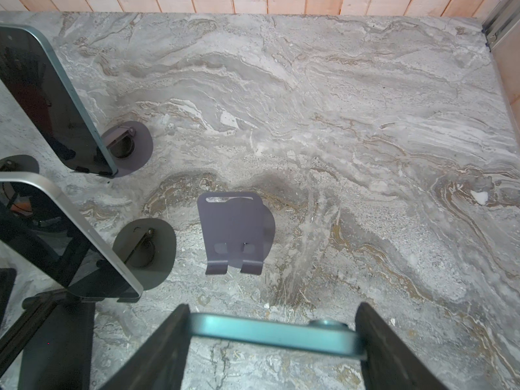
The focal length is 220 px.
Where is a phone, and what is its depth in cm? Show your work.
Position in the image: (244, 329)
Edges: (189, 320), (361, 344)
Size in the image = sqrt((361 - 189)**2 + (344 - 320)**2) = 174 px
Physical size ~ 6.3 cm
Distance from the camera = focal length * physical size / size in the image = 220 * 6.3 / 174 = 8.0 cm
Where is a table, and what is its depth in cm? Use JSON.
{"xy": [380, 135], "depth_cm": 32.0}
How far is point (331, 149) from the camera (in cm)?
31.4
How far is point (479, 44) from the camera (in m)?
0.370
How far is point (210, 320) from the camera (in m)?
0.081
